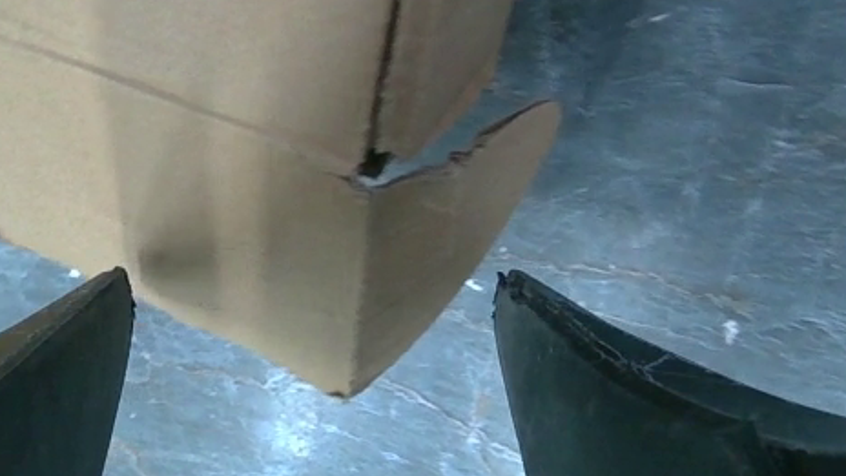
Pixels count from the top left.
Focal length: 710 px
<question>Please estimate how far the cardboard at (119, 15) lies ahead of the gripper tips along its pointing axis. (Unit: mm) Format: JSON</question>
<answer>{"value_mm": 18}</answer>
<question>Left of the end effector or right of it, where's the cardboard at (119, 15)? Format: JSON</question>
<answer>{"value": "left"}</answer>
